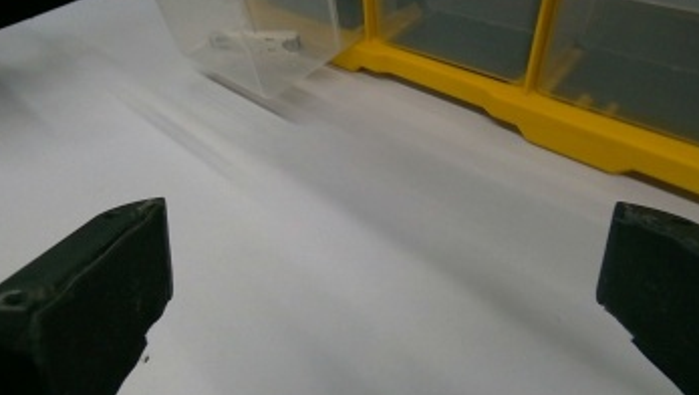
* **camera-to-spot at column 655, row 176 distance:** 0.22 m.
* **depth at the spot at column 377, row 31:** 0.31 m.
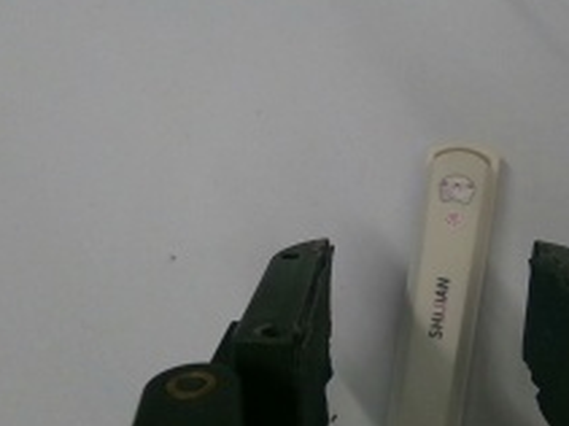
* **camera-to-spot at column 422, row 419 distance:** 0.10 m.
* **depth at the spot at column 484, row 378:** 0.11 m.
